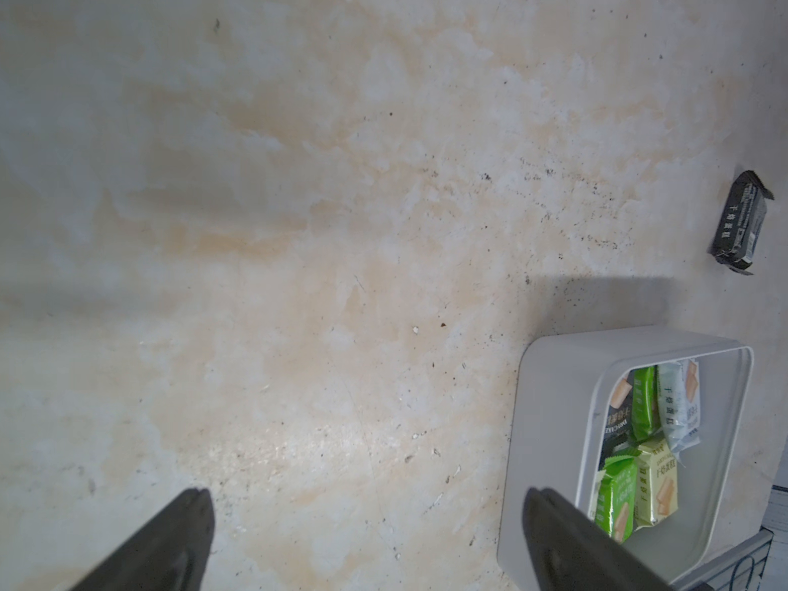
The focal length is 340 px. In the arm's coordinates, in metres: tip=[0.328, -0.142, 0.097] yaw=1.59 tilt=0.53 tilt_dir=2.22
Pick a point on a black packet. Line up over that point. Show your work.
Black packet: at (740, 223)
Where the gripper would land: (280, 377)
Error right in the image ≈ 0.410 m
Error up in the image ≈ 0.075 m
Image right, in the arm's axes = (cos(yaw), sin(yaw)) = (cos(1.59), sin(1.59)) = (-0.019, 1.000)
Image up, in the arm's axes = (-sin(yaw), cos(yaw)) = (-1.000, -0.019)
Move = error right · image right + error up · image up = 0.410 · (-0.019, 1.000) + 0.075 · (-1.000, -0.019) = (-0.083, 0.409) m
Goal = tip + move = (0.328, -0.142) + (-0.083, 0.409) = (0.245, 0.267) m
Distance to move = √((-0.083)² + 0.409²) = 0.417 m
Lined up already (within 0.02 m)? 0.417 ≥ 0.02, so no
